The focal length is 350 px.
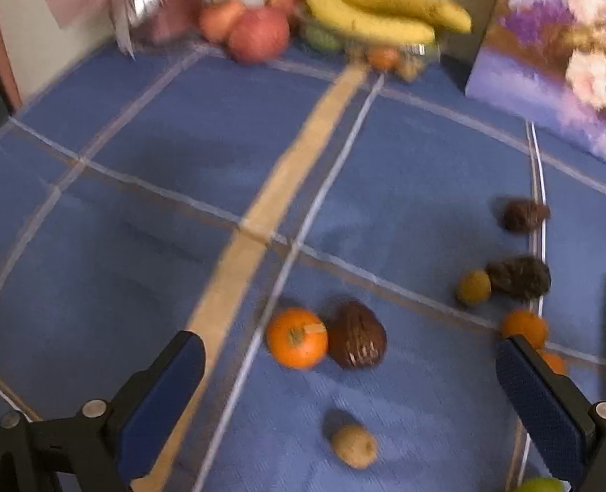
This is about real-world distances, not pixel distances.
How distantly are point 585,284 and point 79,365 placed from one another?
1.371ft

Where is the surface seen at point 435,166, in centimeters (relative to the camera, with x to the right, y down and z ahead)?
(12.1, -7.3, 30.2)

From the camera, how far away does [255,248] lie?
9.93 inches

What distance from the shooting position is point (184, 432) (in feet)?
0.607

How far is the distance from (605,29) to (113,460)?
52.1cm

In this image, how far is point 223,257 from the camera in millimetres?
247

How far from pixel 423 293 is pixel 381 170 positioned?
0.385 ft

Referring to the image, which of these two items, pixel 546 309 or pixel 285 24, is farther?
pixel 285 24

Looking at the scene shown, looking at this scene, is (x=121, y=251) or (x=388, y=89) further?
(x=388, y=89)

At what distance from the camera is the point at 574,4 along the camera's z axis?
23.5cm

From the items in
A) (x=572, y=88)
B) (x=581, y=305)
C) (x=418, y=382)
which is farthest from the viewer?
(x=572, y=88)

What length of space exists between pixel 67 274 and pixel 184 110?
0.201 meters

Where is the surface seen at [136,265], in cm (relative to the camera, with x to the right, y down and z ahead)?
(-12.5, 1.5, 24.0)

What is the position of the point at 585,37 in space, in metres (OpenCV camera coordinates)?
(0.324, -0.248, 0.255)

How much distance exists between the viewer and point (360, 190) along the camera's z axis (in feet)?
0.929

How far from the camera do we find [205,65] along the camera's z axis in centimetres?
37.9

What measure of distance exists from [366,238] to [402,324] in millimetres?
71

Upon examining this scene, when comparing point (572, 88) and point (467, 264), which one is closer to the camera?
point (467, 264)

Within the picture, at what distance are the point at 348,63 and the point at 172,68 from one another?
0.224 meters

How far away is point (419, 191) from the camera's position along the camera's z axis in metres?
0.286

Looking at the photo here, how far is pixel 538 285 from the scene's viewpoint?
0.217 metres

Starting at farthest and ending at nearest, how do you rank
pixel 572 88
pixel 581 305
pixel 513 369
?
pixel 572 88 → pixel 581 305 → pixel 513 369

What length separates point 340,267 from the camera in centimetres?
24.7
